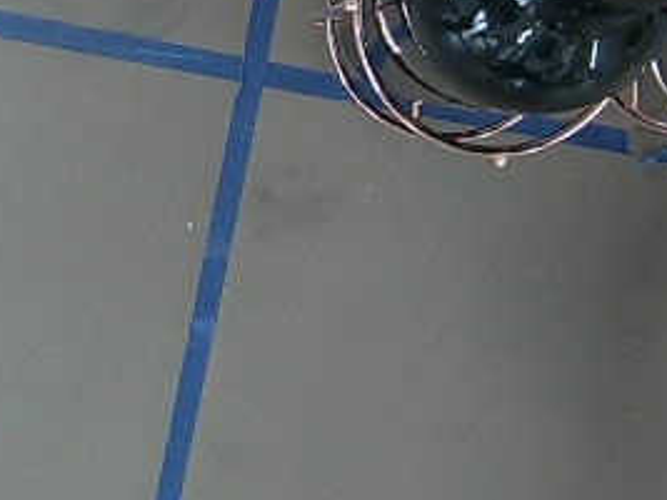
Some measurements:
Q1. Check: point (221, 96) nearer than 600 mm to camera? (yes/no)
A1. yes

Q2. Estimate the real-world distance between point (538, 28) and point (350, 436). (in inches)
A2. 9.4 in

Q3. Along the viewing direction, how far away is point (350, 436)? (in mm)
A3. 478 mm

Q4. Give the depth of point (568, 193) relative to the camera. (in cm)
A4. 47.1 cm

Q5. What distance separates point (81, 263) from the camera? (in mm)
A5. 452 mm

